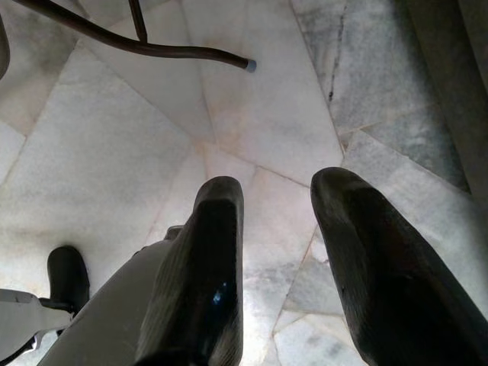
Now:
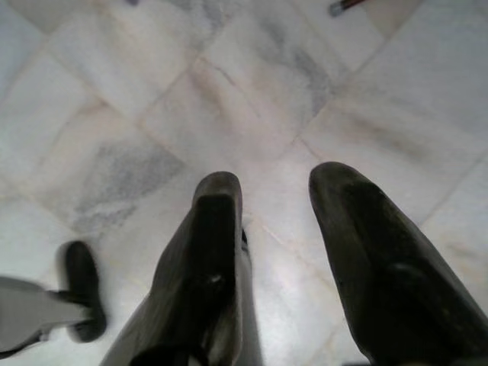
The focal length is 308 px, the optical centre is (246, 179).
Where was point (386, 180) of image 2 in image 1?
hidden
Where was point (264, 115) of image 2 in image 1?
hidden
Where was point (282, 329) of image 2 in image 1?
out of view
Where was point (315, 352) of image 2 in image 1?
out of view
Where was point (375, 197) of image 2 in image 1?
on the gripper
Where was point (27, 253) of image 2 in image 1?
out of view
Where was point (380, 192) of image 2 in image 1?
on the gripper
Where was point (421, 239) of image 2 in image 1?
on the gripper
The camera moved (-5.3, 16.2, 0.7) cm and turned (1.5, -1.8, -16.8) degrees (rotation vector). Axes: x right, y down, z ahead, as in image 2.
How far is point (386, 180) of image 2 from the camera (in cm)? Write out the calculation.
Match in image 1: hidden, so can't triangulate
Estimated depth ≈ 64.7 cm
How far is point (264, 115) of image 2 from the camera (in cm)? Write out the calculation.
Match in image 1: hidden, so can't triangulate
Estimated depth ≈ 64.9 cm
